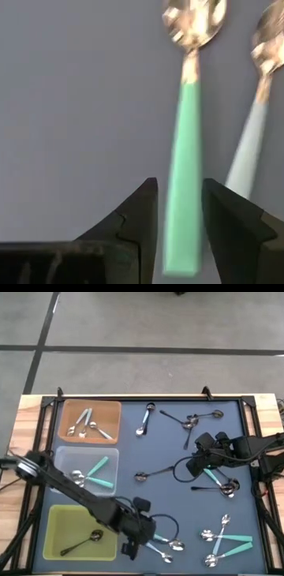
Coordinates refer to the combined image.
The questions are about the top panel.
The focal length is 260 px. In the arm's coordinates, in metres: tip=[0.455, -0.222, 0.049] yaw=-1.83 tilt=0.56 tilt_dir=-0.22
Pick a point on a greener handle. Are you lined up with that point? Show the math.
Greener handle: at (184, 157)
Where the gripper would land: (177, 191)
Gap right in the image ≈ 0.004 m
Gap up in the image ≈ 0.020 m
Image right, in the arm's axes = (cos(yaw), sin(yaw)) = (cos(-1.83), sin(-1.83)) = (-0.256, -0.967)
Image up, in the arm's axes = (-sin(yaw), cos(yaw)) = (0.967, -0.256)
Move = gap right × image right + gap up × image up = 0.004 × (-0.256, -0.967) + 0.020 × (0.967, -0.256) = (0.018, -0.009) m
Goal = tip + move = (0.455, -0.222) + (0.018, -0.009) = (0.473, -0.231) m
Distance to move = √(0.018² + (-0.009)²) = 0.02012 m
Lined up (within 0.02 m)? 0.02012 ≥ 0.02, so no
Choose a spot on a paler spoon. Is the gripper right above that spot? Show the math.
Paler spoon: at (247, 150)
Where the gripper would land: (177, 191)
Gap right in the image ≈ 0.042 m
Gap up in the image ≈ 0.025 m
Image right, in the arm's axes = (cos(yaw), sin(yaw)) = (cos(-1.83), sin(-1.83)) = (-0.256, -0.967)
Image up, in the arm's axes = (-sin(yaw), cos(yaw)) = (0.967, -0.256)
Move = gap right × image right + gap up × image up = 0.042 × (-0.256, -0.967) + 0.025 × (0.967, -0.256) = (0.013, -0.047) m
Goal = tip + move = (0.455, -0.222) + (0.013, -0.047) = (0.468, -0.269) m
Distance to move = √(0.013² + (-0.047)²) = 0.049 m
Lined up (within 0.02 m)? 0.049 ≥ 0.02, so no
